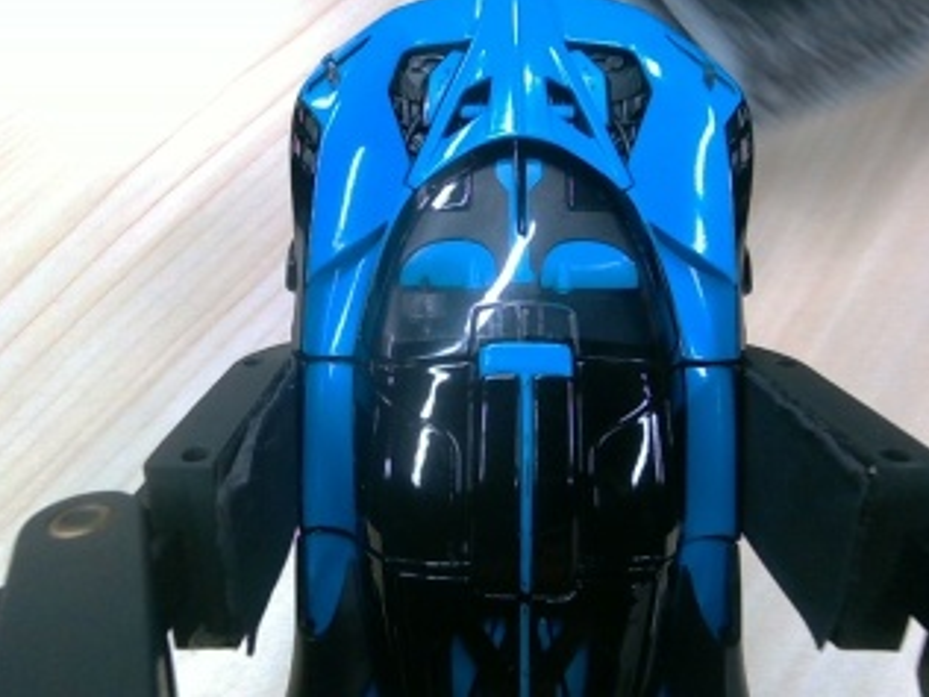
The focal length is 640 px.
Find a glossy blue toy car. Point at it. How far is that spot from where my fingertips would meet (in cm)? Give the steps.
Where the fingertips would meet: pixel (502, 386), depth ≈ 11.4 cm
Glossy blue toy car: pixel (521, 124), depth ≈ 8.4 cm
Ahead = object depth − fingertip depth = 8.4 − 11.4 = -3.0 cm
Right of the fingertips ≈ 0.0 cm
Down from the fingertips ≈ -3.6 cm
Straight-line distance = √(ahead² + right² + down²) = √((-3.0)² + 0.0² + (-3.6)²) = 4.7 cm
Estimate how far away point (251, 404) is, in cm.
7.5
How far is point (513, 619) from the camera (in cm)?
7.2
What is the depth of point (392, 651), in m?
0.08
